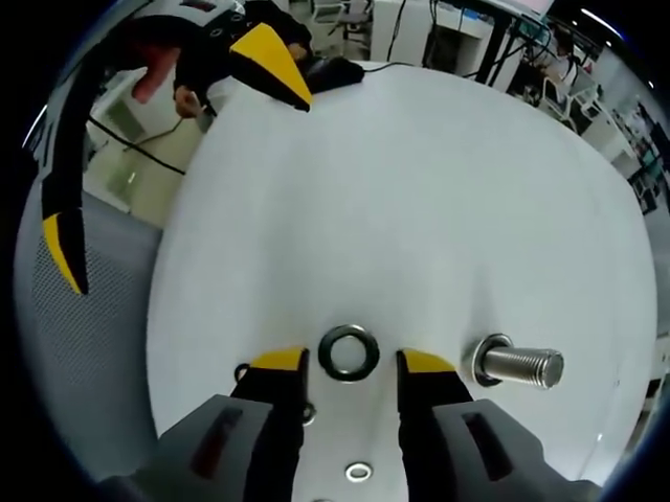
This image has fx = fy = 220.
Operator: For the log: distance between the spot at (311, 242) and the large washer at (327, 352)? Give it in centimetres.
Robot: Roughly 7.2 cm
Operator: For the log: distance between the desk at (419, 188) and the large bolt at (513, 366)? Give it in centimetres.
Robot: Roughly 13.7 cm
Operator: For the log: distance between the spot at (481, 396) and the spot at (432, 156)? Give it in centimetres.
Robot: Roughly 19.4 cm
